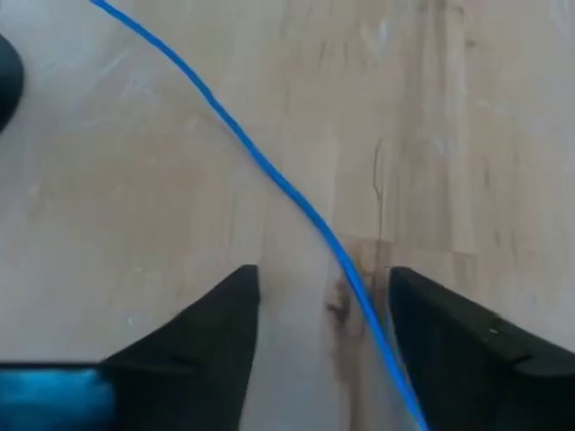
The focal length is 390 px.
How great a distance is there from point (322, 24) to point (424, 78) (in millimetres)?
40

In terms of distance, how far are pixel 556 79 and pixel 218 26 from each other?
0.382 feet

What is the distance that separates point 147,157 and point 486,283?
3.93 inches

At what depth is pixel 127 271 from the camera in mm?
98

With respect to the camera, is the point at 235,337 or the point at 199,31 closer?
the point at 235,337

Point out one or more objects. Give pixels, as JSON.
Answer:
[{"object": "wire", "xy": [266, 168]}]

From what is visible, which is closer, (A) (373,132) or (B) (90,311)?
(B) (90,311)

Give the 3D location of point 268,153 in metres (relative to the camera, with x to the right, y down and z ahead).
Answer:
(-0.005, -0.018, 0.113)

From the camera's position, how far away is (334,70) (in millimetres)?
128

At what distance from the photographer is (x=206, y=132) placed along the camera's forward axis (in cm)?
11.2

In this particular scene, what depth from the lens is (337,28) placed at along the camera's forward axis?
0.134 m

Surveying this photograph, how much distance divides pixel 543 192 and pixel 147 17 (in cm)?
14.0

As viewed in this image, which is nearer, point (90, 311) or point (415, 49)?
point (90, 311)

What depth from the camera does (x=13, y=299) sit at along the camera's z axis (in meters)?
0.094

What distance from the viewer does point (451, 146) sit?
120mm

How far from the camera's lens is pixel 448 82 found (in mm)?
128

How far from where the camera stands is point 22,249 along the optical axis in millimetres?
99

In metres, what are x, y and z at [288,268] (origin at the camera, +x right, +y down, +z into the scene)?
(0.000, 0.014, 0.106)
